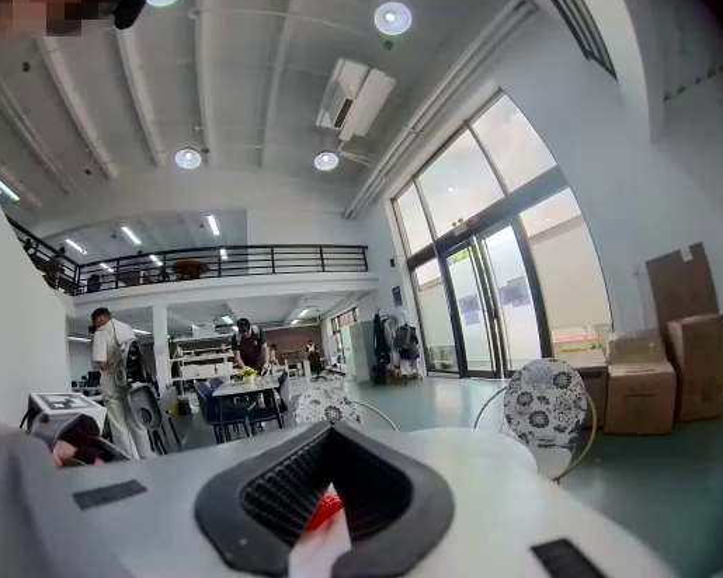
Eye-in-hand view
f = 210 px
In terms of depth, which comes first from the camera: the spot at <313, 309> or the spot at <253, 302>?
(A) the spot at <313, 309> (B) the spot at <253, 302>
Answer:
B
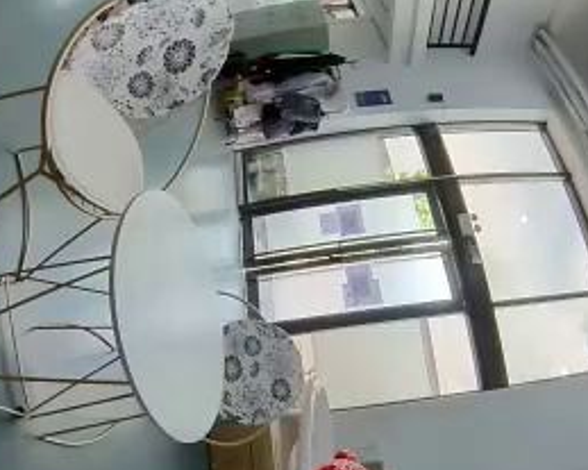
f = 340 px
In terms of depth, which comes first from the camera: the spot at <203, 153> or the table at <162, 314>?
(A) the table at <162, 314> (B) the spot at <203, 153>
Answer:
A
